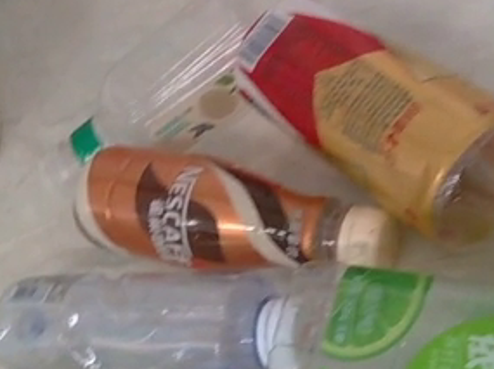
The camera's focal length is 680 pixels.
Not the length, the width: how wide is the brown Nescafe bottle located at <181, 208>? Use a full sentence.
The physical width of the brown Nescafe bottle located at <181, 208> comes out to 0.047m.
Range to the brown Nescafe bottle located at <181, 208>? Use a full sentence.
The brown Nescafe bottle located at <181, 208> is at a depth of 0.324m.
